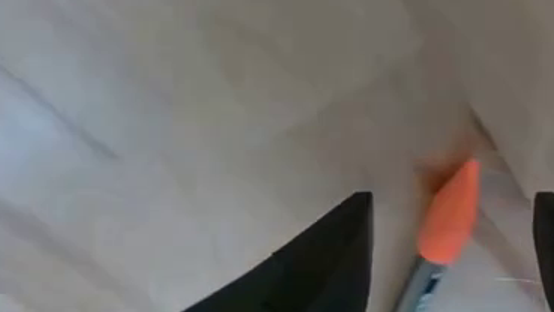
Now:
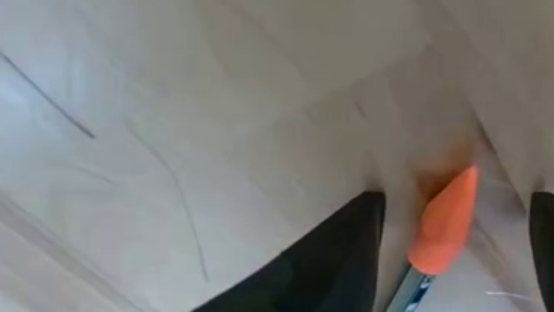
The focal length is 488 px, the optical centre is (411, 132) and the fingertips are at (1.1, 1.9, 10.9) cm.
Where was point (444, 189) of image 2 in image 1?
[448, 181]
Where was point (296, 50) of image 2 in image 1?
[300, 63]
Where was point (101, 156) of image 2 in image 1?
[116, 172]
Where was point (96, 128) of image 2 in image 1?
[111, 145]
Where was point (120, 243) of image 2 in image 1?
[135, 251]
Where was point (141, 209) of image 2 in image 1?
[156, 218]
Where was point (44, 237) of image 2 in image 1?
[63, 250]
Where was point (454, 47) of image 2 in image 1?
[446, 49]
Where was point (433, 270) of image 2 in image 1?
[443, 260]
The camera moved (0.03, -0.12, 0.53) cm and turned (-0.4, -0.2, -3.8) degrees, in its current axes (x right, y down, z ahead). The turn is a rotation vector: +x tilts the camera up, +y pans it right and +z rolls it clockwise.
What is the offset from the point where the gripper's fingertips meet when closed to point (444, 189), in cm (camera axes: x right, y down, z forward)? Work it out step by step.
Same point in image 1: (448, 181)
Lens distortion: small
With the camera's turn undone = (448, 181) rotated by (0.4, 0.2, 3.8) degrees = (446, 180)
Parallax in y = 180 − 189 = -9 px, too small to triangulate
Estimated depth ≈ 10.7 cm
Right of the camera = (x − centre x) × depth / focal length = (444 − 411) × 10.7 / 488 = 0.7 cm
Down from the camera = (y − centre y) × depth / focal length = (189 − 132) × 10.7 / 488 = 1.2 cm
Offset = (right, down, depth) − fingertips = (0.7, 1.2, 10.7) − (1.1, 1.9, 10.9) = (-0.4, -0.7, -0.2) cm
Would the fingertips close on that exact spot? yes
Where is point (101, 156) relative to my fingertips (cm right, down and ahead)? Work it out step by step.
Same point in image 1: (116, 172)
Lens distortion: small
With the camera's turn undone = (116, 172) rotated by (0.4, 0.2, 3.8) degrees = (117, 149)
Parallax in x = 117 − 101 = 16 px
Pixels from centre = 117 − 411 = -294 px
Depth = (focal length × move right − pixels from centre × move ahead) / parallax = (488 × 0.03 − (-294) × 0.53) / 16 = (14.64 − (-155.82)) / 16 = 170.46 / 16 = 10.7 cm
Right of the camera = (x − centre x) × depth / focal length = (101 − 411) × 10.7 / 488 = -6.8 cm
Down from the camera = (y − centre y) × depth / focal length = (156 − 132) × 10.7 / 488 = 0.5 cm
Offset = (right, down, depth) − fingertips = (-6.8, 0.5, 10.7) − (1.1, 1.9, 10.9) = (-7.9, -1.4, -0.2) cm
Would the fingertips close on that exact spot? no
